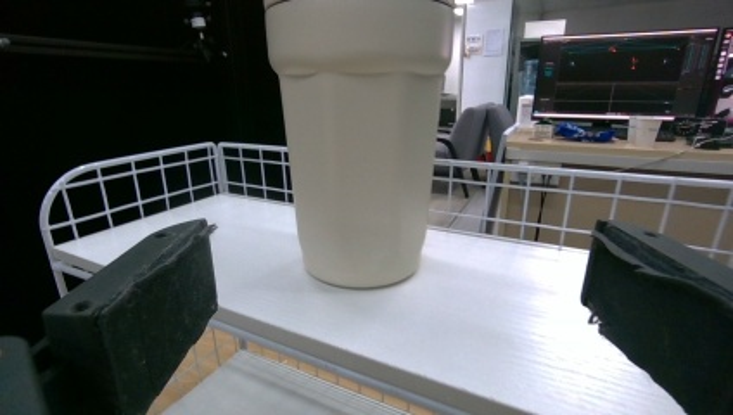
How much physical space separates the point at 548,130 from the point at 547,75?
327 mm

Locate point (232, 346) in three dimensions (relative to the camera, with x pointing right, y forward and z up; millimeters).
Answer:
(-163, 457, -171)

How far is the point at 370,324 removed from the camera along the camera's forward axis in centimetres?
16.9

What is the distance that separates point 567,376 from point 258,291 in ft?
0.475

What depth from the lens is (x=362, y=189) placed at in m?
0.173

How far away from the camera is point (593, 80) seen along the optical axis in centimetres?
160.1

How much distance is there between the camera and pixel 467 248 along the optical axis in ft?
0.811

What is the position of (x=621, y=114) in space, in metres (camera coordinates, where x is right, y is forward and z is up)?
(1.095, 1.598, 0.394)

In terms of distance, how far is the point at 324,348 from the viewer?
158mm

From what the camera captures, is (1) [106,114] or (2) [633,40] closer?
(1) [106,114]

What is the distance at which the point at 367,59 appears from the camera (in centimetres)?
15.2

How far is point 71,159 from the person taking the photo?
0.973m

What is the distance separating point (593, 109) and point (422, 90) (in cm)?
179.4

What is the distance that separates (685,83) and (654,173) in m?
0.545

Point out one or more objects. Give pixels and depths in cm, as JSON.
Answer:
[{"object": "white shelf", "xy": [519, 332], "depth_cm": 16.2}, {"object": "monitor", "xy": [626, 73], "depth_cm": 155.2}, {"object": "cup", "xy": [360, 147], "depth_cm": 16.7}]

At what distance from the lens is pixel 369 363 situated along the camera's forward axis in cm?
14.8

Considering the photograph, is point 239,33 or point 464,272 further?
point 239,33

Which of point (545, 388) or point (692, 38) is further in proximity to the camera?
point (692, 38)
